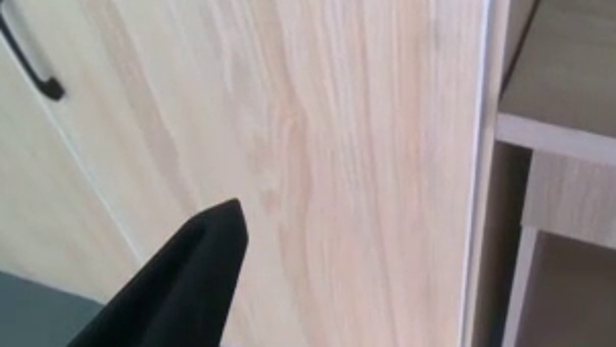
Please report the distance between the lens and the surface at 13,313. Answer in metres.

1.389

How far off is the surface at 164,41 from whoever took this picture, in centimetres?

59.8

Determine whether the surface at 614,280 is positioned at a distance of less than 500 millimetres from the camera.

No.

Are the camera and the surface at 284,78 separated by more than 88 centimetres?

No.

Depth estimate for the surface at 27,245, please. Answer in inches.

45.2

